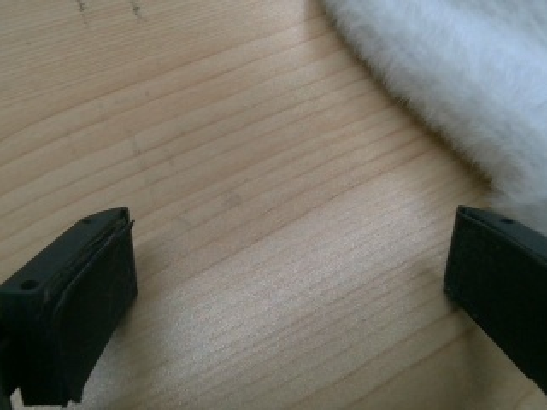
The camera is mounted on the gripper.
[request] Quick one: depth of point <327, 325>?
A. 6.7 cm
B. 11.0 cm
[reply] B
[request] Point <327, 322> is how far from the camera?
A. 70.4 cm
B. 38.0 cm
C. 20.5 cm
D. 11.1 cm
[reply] D
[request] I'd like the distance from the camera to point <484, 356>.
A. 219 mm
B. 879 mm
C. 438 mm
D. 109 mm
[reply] D
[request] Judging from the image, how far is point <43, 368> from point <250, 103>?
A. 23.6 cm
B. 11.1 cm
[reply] B
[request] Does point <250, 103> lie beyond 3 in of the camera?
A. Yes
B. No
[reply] A
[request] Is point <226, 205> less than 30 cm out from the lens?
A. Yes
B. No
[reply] A
